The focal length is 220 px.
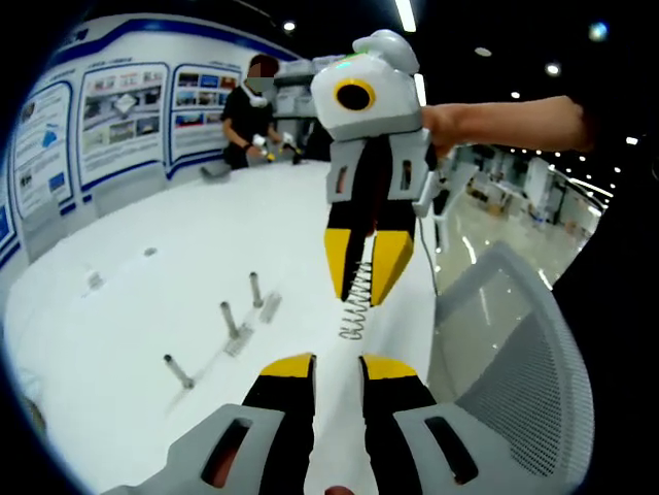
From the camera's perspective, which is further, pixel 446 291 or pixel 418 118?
pixel 446 291

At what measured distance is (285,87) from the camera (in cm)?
240.7

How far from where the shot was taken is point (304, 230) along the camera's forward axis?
1.806 feet

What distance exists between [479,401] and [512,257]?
208mm

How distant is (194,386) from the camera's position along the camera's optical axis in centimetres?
17.8

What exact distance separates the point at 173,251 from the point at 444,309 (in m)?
0.571

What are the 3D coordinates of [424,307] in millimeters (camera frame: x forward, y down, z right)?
(342, 94, 156)

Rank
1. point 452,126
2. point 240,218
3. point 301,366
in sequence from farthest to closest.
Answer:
point 240,218 > point 452,126 > point 301,366

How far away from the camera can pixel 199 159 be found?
1.952 metres

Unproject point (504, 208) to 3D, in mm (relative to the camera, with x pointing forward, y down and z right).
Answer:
(3896, -1023, 4005)

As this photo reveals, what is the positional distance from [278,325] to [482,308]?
12.09 inches

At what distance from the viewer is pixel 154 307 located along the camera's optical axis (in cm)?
26.0

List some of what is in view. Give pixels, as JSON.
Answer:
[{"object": "spring", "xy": [355, 310]}]

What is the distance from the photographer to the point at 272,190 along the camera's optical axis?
86.2 cm

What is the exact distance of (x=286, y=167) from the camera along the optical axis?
1390mm

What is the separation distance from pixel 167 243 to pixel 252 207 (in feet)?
1.017

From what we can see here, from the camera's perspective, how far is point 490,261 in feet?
0.933

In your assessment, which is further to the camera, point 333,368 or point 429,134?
point 333,368
